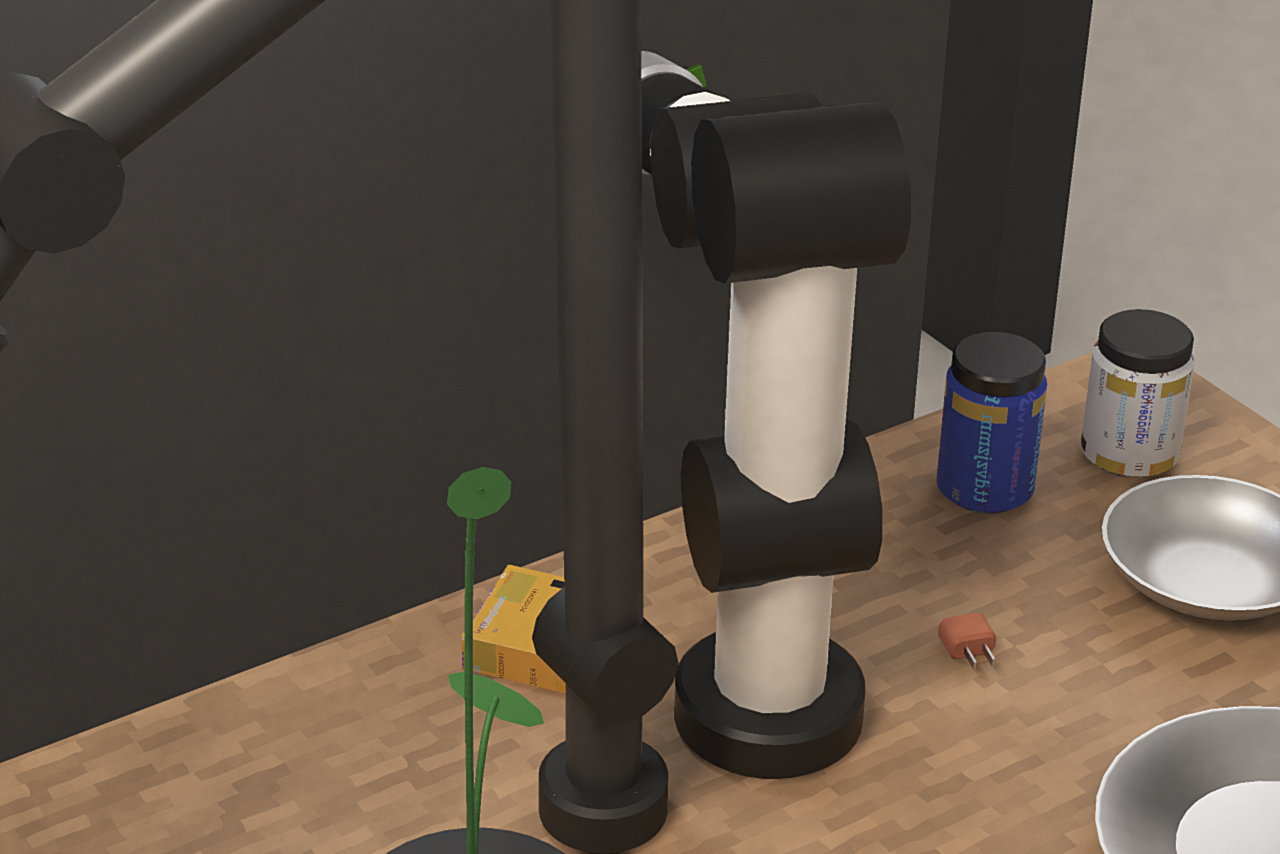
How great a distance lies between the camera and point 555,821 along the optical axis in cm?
156.0

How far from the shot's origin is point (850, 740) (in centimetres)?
163.2

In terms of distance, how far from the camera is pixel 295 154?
1.858 m

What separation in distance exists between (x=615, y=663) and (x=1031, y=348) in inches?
18.89

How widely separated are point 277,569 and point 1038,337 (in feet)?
5.300

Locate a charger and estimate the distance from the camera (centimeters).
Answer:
[968, 637], 171.1 centimeters

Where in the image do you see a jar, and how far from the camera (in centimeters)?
(1138, 393), 184.6 centimeters

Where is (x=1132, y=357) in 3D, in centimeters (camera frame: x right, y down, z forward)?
(34.2, -4.8, 183.6)

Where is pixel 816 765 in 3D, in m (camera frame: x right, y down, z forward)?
(0.108, 0.207, 1.618)

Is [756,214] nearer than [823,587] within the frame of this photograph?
Yes

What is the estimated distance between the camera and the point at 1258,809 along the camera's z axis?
5.245 ft

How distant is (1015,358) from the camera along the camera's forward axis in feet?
5.943

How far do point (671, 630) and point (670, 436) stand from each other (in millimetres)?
486

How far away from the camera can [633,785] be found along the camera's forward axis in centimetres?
156.2

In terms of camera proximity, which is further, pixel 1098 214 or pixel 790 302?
pixel 1098 214

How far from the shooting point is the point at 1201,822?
1.588 m

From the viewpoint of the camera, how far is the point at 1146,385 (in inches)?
72.50

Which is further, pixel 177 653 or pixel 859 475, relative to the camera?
pixel 177 653

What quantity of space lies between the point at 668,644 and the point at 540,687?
208 millimetres
